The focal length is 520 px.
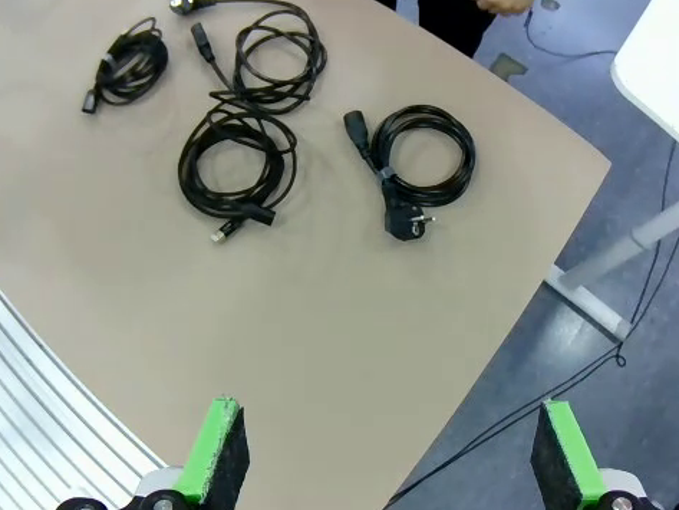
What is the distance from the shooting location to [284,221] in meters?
0.562

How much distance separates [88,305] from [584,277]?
4.092ft

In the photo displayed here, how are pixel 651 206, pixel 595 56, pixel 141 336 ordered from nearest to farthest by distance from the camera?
pixel 141 336, pixel 651 206, pixel 595 56

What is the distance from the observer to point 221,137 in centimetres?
58.8

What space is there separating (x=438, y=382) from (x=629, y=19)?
2064 millimetres

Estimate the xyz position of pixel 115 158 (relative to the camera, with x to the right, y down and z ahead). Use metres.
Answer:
(-0.269, -0.116, 0.581)

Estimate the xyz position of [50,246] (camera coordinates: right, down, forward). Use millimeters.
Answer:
(-338, -13, 547)

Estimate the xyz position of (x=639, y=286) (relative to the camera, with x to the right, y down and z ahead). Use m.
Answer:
(0.958, 0.093, 1.481)

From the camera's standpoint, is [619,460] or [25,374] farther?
[619,460]

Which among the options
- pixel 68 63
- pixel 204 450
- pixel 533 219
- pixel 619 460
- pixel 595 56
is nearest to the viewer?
pixel 204 450

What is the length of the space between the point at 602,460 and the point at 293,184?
4.264ft

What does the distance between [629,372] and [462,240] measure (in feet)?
3.890

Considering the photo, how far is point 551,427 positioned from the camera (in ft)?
0.376

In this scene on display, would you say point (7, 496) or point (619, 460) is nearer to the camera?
point (7, 496)

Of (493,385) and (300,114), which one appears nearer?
(300,114)

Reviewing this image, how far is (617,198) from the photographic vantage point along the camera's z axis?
156.5cm

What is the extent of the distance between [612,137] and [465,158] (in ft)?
4.498

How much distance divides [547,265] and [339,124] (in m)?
0.289

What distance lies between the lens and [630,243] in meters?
1.065

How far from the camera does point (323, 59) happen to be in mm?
621

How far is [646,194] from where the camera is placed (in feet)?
5.157

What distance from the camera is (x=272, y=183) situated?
566 millimetres

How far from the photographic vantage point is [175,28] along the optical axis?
25.31 inches
